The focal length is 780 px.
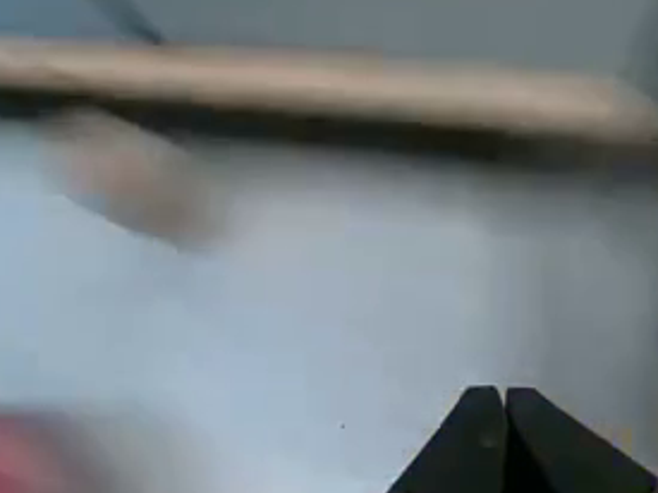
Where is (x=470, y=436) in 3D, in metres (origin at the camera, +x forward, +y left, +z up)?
(0.085, -0.016, -0.021)

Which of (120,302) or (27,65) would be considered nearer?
(120,302)

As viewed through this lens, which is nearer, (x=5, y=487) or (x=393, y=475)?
(x=5, y=487)

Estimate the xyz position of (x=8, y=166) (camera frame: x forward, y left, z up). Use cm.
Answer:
(41.9, 16.0, 4.0)

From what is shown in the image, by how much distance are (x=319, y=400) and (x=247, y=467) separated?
42mm

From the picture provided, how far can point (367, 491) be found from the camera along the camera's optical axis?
1.036 feet

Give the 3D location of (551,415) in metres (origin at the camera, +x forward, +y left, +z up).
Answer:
(0.092, -0.027, -0.021)

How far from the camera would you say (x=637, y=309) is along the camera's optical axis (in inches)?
11.61

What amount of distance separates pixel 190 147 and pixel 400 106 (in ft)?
0.35

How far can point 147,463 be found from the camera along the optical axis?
35.2 cm

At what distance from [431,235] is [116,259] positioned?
0.15m

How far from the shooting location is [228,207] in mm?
372

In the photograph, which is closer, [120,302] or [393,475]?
[393,475]

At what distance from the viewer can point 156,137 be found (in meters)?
0.39

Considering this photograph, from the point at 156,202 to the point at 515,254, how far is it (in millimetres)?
148

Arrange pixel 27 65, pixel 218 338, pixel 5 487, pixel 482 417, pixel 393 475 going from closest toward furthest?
pixel 482 417
pixel 5 487
pixel 393 475
pixel 218 338
pixel 27 65

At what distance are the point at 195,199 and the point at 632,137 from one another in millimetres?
187

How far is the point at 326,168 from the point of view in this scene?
1.181 feet

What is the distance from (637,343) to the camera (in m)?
0.29

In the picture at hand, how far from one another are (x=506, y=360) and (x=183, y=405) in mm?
145

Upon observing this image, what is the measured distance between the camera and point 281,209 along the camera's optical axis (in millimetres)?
363

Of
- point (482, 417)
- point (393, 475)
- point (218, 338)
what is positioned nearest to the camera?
point (482, 417)

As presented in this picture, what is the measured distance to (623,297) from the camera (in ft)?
0.98
